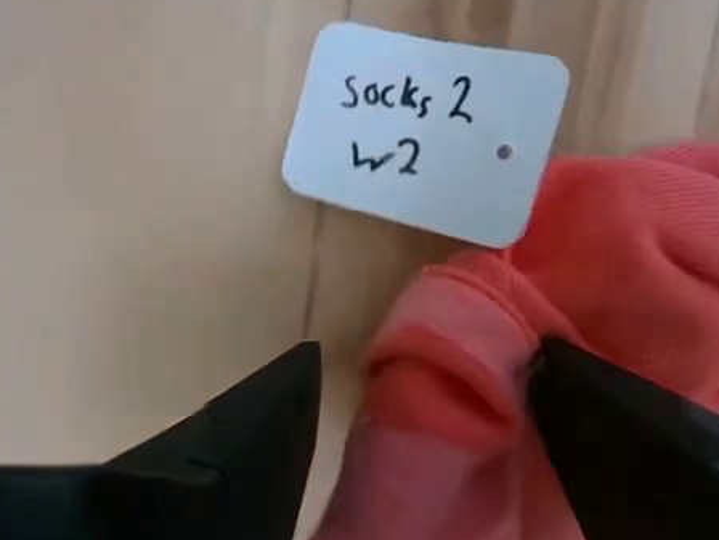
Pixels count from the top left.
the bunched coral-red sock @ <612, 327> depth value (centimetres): 9.5
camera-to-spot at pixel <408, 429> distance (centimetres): 9.1
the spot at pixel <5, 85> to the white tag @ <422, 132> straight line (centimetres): 8.2
